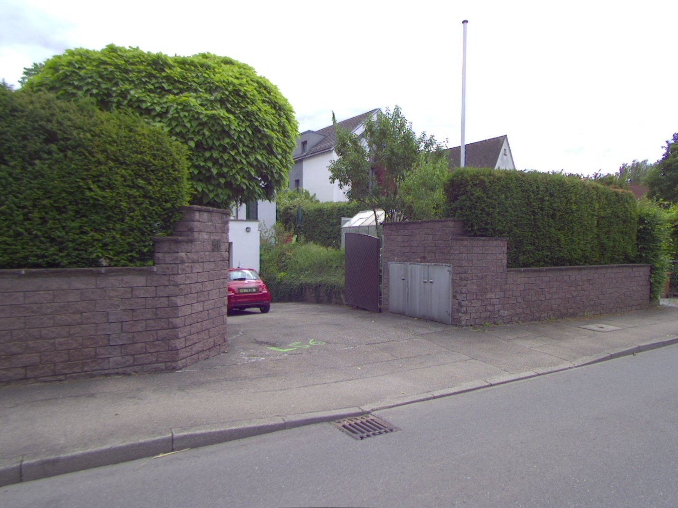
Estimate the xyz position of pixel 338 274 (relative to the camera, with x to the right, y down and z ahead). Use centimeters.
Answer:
(-1, 64, 1368)

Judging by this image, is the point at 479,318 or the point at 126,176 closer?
the point at 126,176

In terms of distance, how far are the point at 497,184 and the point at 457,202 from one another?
0.93 metres

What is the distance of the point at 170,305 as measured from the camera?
5012 mm

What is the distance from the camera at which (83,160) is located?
4.73m

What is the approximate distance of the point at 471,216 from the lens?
28.5 feet

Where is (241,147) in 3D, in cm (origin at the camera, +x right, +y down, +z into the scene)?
(-168, -175, 713)

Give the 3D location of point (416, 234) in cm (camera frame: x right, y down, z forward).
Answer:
(174, -42, 944)

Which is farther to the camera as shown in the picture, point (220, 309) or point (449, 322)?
point (449, 322)

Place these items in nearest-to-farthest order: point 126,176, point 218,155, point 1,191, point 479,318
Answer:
point 1,191, point 126,176, point 218,155, point 479,318

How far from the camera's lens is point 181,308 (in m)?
5.23

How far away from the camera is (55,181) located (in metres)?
4.57

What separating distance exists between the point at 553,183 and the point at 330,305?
6.16 m

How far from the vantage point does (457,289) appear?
27.6 feet

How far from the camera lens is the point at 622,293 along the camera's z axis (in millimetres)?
11523

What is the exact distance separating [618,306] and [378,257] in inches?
253

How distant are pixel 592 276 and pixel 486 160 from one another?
4.47m

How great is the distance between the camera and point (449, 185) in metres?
9.12

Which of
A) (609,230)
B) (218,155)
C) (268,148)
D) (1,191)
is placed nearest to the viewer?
(1,191)

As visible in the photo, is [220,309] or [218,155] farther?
[218,155]

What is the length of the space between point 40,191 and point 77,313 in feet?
4.41

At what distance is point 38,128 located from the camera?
4.58 meters

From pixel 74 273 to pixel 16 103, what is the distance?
1803 mm
